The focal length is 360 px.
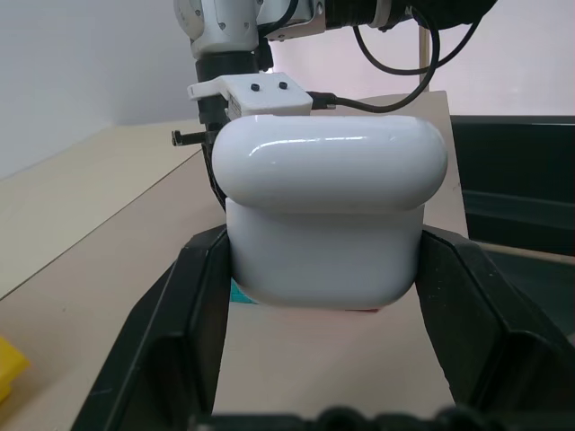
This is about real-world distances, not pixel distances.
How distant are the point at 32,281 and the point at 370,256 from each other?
33.8 cm

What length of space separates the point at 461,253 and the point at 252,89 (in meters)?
0.165

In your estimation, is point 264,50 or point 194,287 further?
point 264,50

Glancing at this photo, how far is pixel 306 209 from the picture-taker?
0.077 meters

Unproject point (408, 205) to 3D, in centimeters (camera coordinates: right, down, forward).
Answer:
(2.6, -0.3, 7.5)

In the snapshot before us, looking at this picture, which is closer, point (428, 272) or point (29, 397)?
point (428, 272)

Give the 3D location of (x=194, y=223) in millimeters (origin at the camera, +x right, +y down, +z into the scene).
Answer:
(-90, 6, 349)

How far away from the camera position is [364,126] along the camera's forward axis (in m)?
0.072

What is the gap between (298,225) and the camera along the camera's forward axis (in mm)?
84

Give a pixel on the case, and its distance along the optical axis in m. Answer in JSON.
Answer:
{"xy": [327, 210], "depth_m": 0.077}

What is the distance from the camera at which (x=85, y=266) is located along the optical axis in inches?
12.53

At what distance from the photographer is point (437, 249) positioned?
3.16 inches

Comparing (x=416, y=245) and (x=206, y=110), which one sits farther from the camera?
(x=206, y=110)

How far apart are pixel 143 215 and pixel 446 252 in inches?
14.43

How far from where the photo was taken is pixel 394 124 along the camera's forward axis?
7.2 centimetres

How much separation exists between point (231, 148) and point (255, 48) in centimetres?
21.8

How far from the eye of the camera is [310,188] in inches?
2.84

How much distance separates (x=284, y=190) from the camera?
73mm
